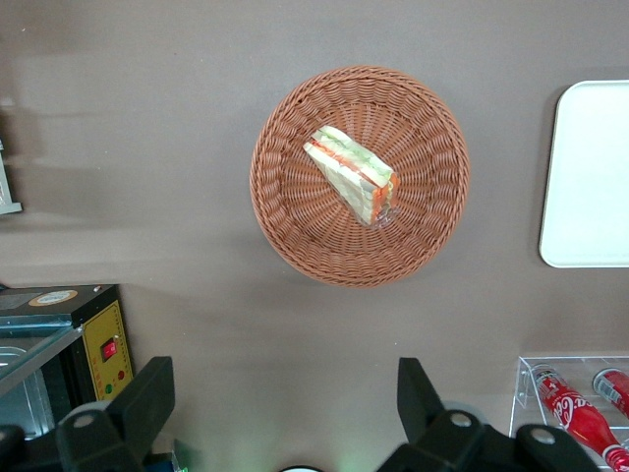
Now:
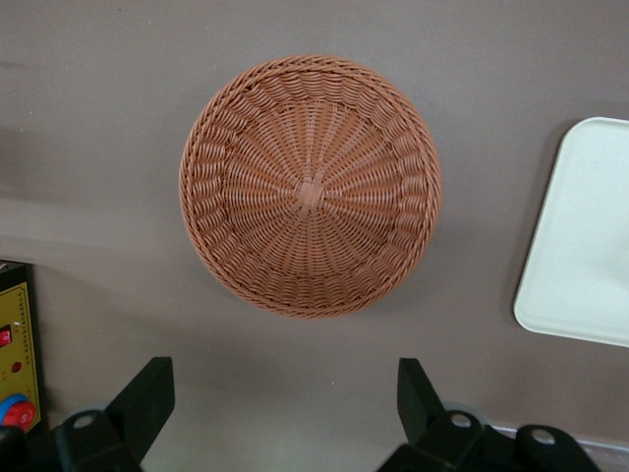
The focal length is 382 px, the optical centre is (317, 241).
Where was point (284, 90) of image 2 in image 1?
[326, 99]
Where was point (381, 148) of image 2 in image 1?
[411, 134]
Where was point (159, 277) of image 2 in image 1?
[233, 276]
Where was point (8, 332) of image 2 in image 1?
[113, 344]
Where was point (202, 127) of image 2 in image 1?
[266, 138]
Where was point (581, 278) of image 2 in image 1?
[591, 216]
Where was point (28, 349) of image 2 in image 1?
[125, 359]
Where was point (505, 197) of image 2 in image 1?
[518, 158]
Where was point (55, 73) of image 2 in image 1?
[124, 115]
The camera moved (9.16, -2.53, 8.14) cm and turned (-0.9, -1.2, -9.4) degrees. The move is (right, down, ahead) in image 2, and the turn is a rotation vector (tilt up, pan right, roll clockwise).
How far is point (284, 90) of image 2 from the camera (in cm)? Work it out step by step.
Same point in image 1: (326, 99)
Lens distortion: small
Corrected for the turn = (326, 99) rotated by (0.9, 1.2, 9.4) degrees = (358, 96)
Parallax in x = 358 − 284 = 74 px
Pixels from centre = 358 − 317 = 41 px
Depth = (focal length × move right − pixels from centre × move ahead) ÷ parallax = (382 × 9.16 − 41 × 8.14) ÷ 74 = (3499.12 − 333.74) ÷ 74 = 3165.38 ÷ 74 = 42.8 cm
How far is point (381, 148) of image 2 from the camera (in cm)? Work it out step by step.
Same point in image 1: (411, 134)
Lens distortion: small
Corrected for the turn = (411, 134) rotated by (0.9, 1.2, 9.4) degrees = (437, 145)
Parallax in x = 437 − 381 = 56 px
Pixels from centre = 437 − 317 = 120 px
Depth = (focal length × move right − pixels from centre × move ahead) ÷ parallax = (382 × 9.16 − 120 × 8.14) ÷ 56 = (3499.12 − 976.8) ÷ 56 = 2522.32 ÷ 56 = 45.0 cm
